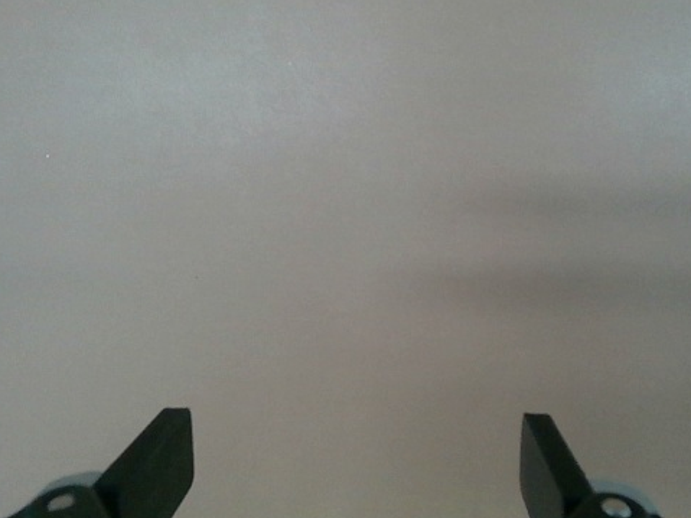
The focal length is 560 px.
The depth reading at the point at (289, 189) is 24.1 inches.
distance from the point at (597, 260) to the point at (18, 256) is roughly 25.5 inches
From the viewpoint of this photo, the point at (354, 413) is 25.9 inches away.
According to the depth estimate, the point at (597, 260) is 23.4 inches from the camera.
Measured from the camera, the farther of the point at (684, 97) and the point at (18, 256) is the point at (18, 256).
